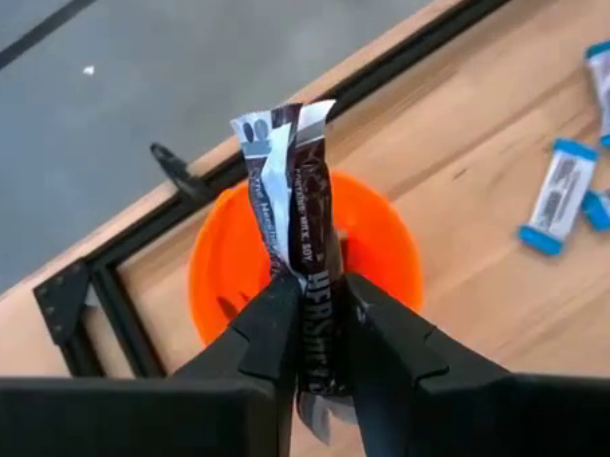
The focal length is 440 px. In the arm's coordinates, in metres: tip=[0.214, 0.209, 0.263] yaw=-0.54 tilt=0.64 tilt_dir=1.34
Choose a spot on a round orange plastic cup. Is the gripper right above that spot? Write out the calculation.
Round orange plastic cup: at (228, 270)
Where the gripper would land: (323, 294)
Gap right in the image ≈ -0.098 m
Gap up in the image ≈ 0.038 m
Image right, in the arm's axes = (cos(yaw), sin(yaw)) = (cos(-0.54), sin(-0.54)) = (0.858, -0.514)
Image up, in the arm's axes = (-sin(yaw), cos(yaw)) = (0.514, 0.858)
Move = gap right × image right + gap up × image up = -0.098 × (0.858, -0.514) + 0.038 × (0.514, 0.858) = (-0.065, 0.083) m
Target = tip + move = (0.214, 0.209) + (-0.065, 0.083) = (0.149, 0.292) m
Distance to move = √((-0.065)² + 0.083²) = 0.105 m
Lined up (within 0.02 m)? 0.105 ≥ 0.02, so no
